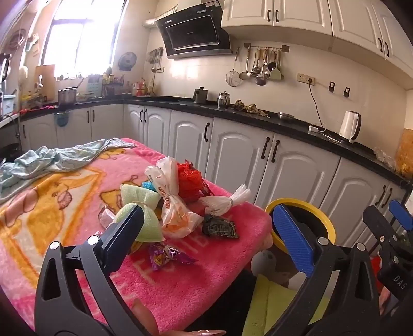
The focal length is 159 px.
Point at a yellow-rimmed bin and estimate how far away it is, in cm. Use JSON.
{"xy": [328, 219], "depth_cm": 42.1}
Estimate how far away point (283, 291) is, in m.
0.210
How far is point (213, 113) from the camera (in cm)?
96.2
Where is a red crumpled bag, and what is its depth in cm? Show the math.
Pixel: (190, 181)
Opposite edges: (177, 162), (198, 199)
Apparent span = sqrt((198 - 177)^2 + (199 - 162)^2) = 43 px
True span: about 9.8 cm
Distance = focal length * true span / apparent span = 159 * 9.8 / 43 = 36.2 cm
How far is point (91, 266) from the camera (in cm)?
4.4
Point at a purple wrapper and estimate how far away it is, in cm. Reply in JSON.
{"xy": [165, 254], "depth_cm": 22.0}
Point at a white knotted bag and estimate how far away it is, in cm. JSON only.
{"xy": [224, 200], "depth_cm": 34.8}
